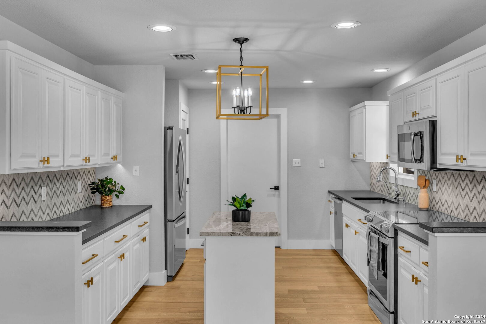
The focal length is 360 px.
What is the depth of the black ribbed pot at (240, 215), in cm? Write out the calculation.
Edge pixels: (231, 215), (250, 215)
Physical size ≈ 16.2 cm
Apparent size = 250 - 231 = 19 px
Depth = focal length · physical size / apparent size = 360 · 16.2 / 19 = 306.9 cm
